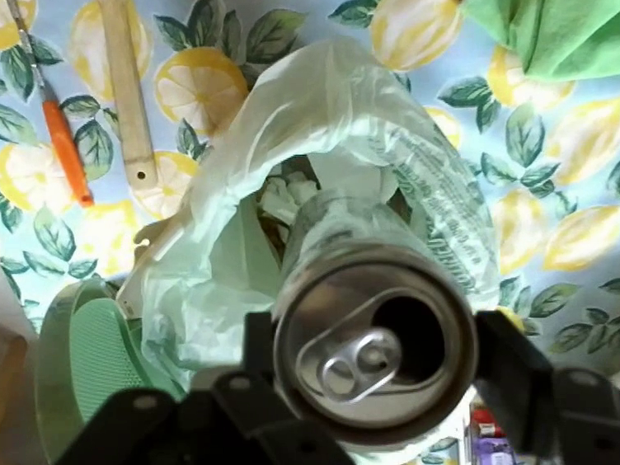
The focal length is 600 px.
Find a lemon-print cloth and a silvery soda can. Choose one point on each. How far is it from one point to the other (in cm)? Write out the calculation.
Lemon-print cloth: at (612, 158), depth ≈ 55.0 cm
Silvery soda can: at (374, 337), depth ≈ 15.8 cm
Gap across the image ≈ 31.1 cm
Depth gap = 55.0 − 15.8 = 39.2 cm
Total distance = √(gap across the image² + depth gap²) = √(31.1² + 39.2²) = 50.0 cm
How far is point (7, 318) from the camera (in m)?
1.633
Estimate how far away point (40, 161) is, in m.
0.559
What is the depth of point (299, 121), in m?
0.321
